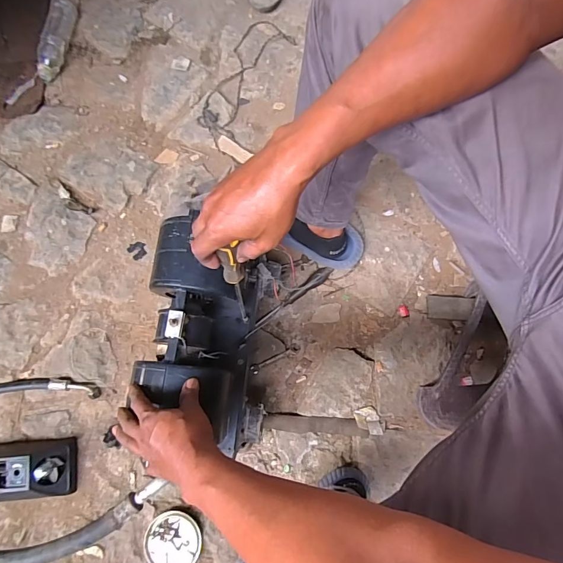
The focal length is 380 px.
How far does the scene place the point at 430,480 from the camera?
320mm

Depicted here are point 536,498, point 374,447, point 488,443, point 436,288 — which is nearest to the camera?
point 536,498

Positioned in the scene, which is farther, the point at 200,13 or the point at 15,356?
the point at 200,13

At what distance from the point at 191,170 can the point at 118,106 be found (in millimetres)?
246

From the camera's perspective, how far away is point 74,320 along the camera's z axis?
81.5 centimetres

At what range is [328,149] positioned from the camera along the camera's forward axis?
1.071 feet

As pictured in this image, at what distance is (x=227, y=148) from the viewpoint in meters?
0.892

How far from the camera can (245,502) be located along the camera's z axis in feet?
0.966

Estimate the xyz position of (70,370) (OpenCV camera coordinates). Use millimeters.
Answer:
(-428, 183, 784)

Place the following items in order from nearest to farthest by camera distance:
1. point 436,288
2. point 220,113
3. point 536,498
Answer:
point 536,498
point 436,288
point 220,113

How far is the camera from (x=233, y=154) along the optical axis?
885 mm

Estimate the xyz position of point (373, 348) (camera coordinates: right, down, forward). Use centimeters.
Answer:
(19.1, 13.9, 76.9)

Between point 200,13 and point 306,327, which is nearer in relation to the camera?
point 306,327

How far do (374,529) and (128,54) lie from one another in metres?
1.096

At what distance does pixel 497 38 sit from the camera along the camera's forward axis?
29.6 cm

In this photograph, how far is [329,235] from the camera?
2.353 feet

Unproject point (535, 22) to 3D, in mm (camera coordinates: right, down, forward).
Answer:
(194, -197, 289)

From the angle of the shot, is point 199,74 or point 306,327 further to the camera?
point 199,74

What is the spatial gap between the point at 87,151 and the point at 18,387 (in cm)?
53.1

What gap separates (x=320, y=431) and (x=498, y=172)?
55.7 centimetres

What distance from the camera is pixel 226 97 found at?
920 millimetres

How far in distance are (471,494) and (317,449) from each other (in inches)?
18.40

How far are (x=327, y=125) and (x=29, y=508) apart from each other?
0.882 metres
